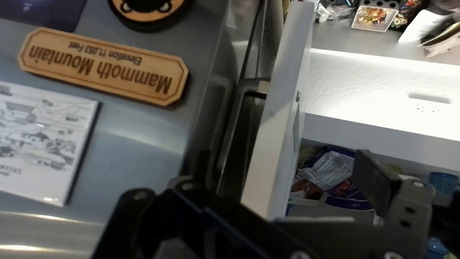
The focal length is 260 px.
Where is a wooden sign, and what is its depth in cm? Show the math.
Position in the image: (138, 74)
Edges: (97, 90), (108, 42)
Apparent span = √((108 − 97)² + (90 − 42)²) = 49 px
Real span ≈ 3.1 cm
Depth = focal length × real span / apparent span = 260 × 3.1 / 49 = 16.4 cm
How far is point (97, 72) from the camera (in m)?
0.161
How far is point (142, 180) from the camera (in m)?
0.151
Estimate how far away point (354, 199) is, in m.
0.624
